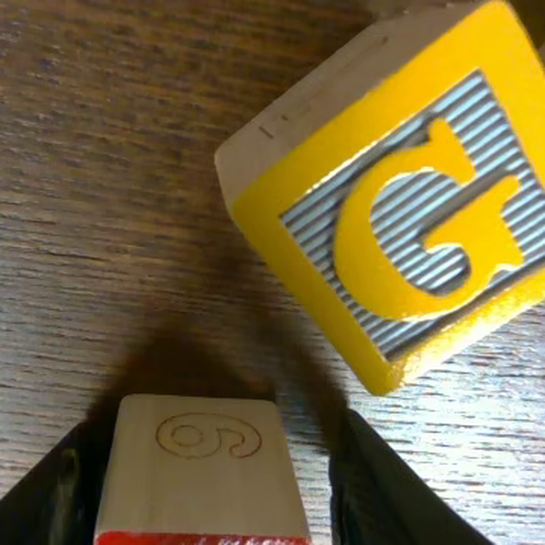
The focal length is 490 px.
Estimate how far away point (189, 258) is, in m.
0.081
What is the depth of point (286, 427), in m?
0.095
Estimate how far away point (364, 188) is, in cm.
4.6
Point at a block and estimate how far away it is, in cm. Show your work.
Position in the image: (200, 483)
Opposite edges: (108, 470), (291, 470)
Apparent span = 291 − 108 = 183 px
True span ≈ 2.9 cm
Depth = focal length × true span / apparent span = 490 × 2.9 / 183 = 7.8 cm
